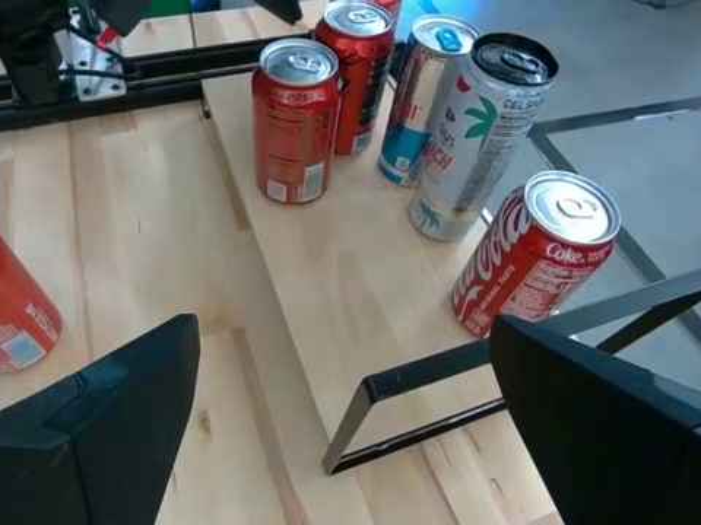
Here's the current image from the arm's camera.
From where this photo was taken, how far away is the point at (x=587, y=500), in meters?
0.080 meters

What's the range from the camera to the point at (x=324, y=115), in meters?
0.339 meters

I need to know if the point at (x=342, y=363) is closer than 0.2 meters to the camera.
no

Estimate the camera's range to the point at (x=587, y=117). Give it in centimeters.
197.6 centimeters

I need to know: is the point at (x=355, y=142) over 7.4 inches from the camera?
yes

